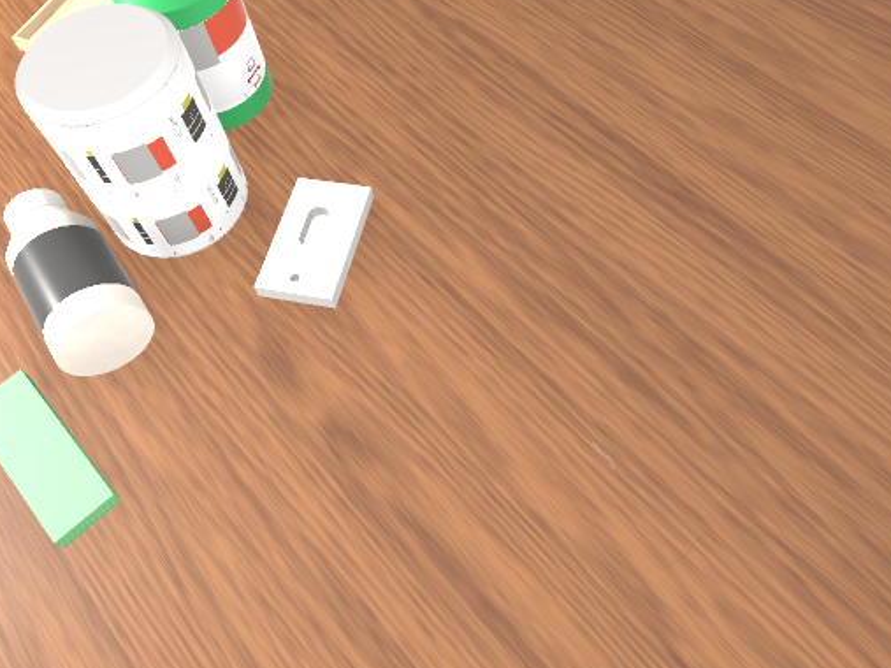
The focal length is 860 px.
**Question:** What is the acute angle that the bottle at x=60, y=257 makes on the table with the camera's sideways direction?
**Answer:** 55°.

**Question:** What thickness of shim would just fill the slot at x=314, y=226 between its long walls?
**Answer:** 12 mm.

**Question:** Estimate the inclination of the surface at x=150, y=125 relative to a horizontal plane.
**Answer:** 90°.

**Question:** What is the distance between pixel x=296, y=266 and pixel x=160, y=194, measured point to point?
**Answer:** 73 mm.

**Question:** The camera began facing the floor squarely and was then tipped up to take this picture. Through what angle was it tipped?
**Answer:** 29°.

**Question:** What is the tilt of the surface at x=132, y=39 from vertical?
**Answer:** 90°.

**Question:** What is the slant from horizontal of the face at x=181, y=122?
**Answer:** 90°.

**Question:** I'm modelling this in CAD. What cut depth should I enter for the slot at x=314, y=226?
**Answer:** 8 mm.

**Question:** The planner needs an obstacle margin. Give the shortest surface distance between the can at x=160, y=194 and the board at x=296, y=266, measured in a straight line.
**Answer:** 25 mm.

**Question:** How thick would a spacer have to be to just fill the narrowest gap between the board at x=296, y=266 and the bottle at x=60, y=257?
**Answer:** 50 mm.

